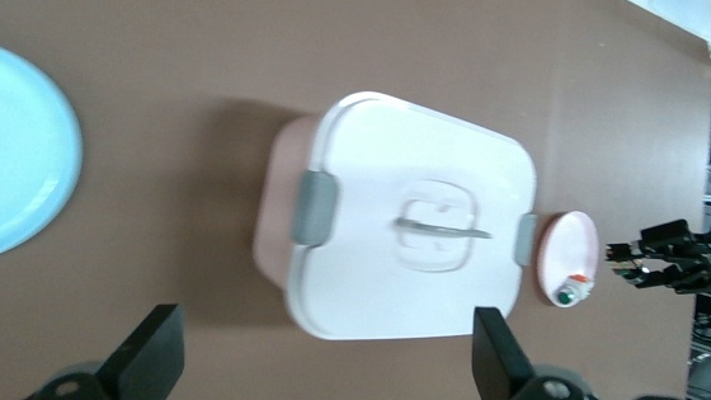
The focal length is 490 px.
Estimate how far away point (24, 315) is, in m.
0.441
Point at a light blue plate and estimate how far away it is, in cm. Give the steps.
Pixel: (14, 132)
Opposite edges: (14, 55), (14, 245)
Size in pixels = 245 - 55 = 190 px
Physical size ≈ 16.4 cm
Depth = focal length · physical size / size in pixels = 490 · 16.4 / 190 = 42.3 cm
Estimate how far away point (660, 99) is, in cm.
116.1
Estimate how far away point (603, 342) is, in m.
1.060
